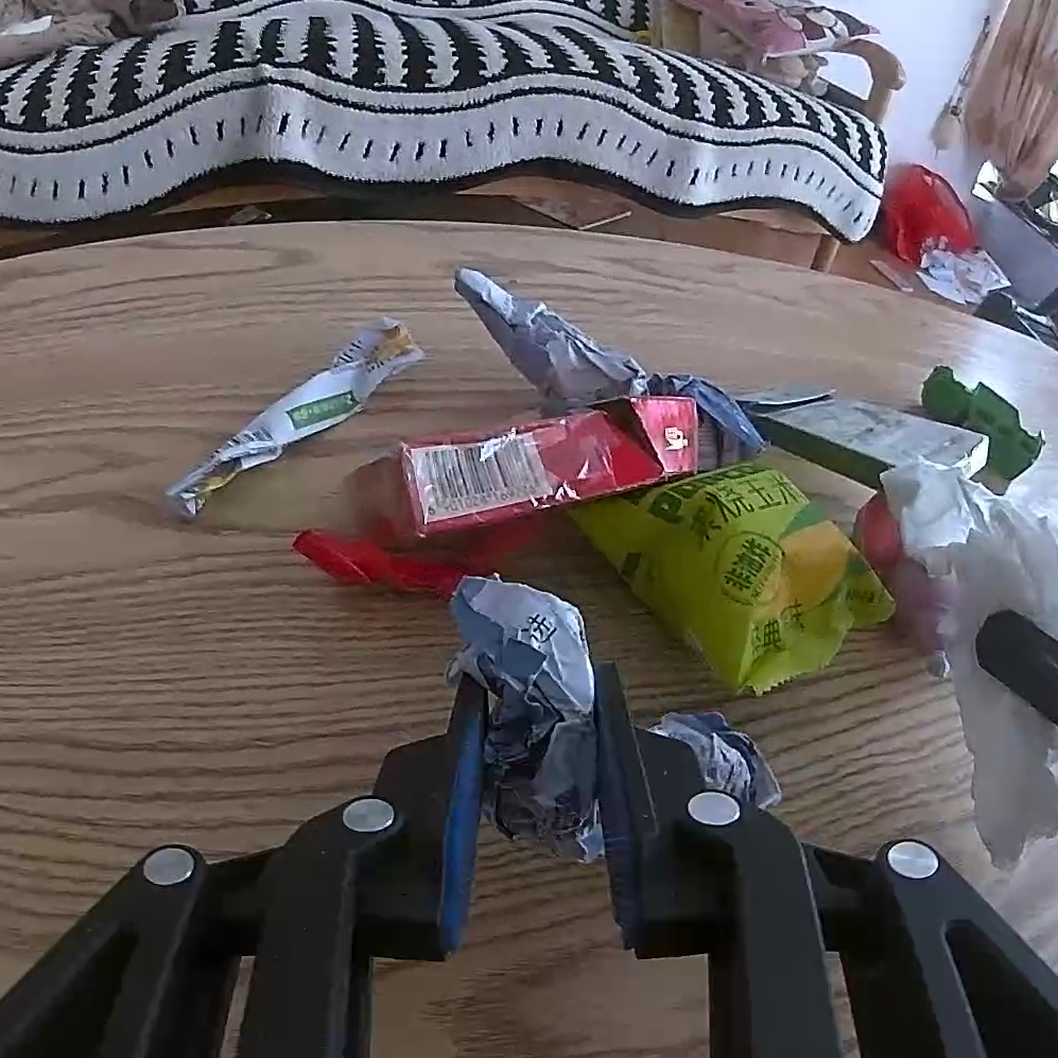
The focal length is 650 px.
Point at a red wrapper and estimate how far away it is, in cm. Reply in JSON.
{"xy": [454, 484], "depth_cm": 15.4}
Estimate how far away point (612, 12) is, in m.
1.030
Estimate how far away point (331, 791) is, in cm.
14.8
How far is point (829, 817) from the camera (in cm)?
16.5
